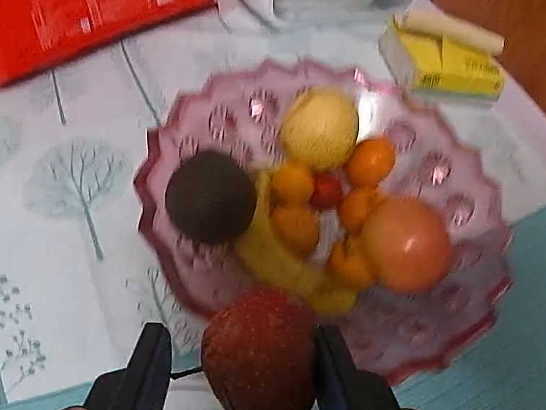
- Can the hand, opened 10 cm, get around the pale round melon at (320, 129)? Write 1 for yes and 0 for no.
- 1
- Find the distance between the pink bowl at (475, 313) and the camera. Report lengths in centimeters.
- Approximately 25.4 cm.
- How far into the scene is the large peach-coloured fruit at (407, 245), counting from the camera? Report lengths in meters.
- Looks like 0.276 m.
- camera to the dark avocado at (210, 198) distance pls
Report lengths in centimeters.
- It's roughly 25.5 cm from the lens.
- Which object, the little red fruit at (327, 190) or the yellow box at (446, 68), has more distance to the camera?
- It's the yellow box.
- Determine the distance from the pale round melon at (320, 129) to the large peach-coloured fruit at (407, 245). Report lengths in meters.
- Straight line: 0.104 m.
